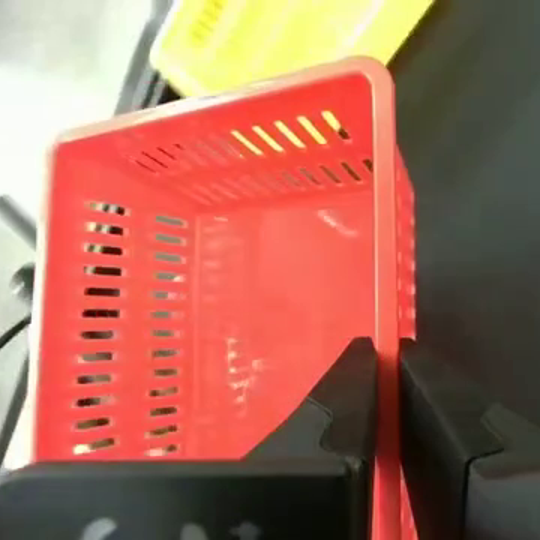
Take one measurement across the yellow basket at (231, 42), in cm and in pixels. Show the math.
True span ~ 15.5 cm
Opposite edges: (153, 48), (396, 48)
Span in the image = 396 - 153 = 243 px
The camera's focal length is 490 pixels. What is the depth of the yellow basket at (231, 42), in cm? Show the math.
Distance from the camera = focal length * true span / span in the image = 490 * 15.5 / 243 = 31.3 cm
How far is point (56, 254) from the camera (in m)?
0.149
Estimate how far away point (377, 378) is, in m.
0.089
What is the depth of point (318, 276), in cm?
17.4
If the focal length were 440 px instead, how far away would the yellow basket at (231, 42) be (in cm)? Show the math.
Distance from the camera = focal length * true span / span in the image = 440 * 15.5 / 243 = 28.1 cm
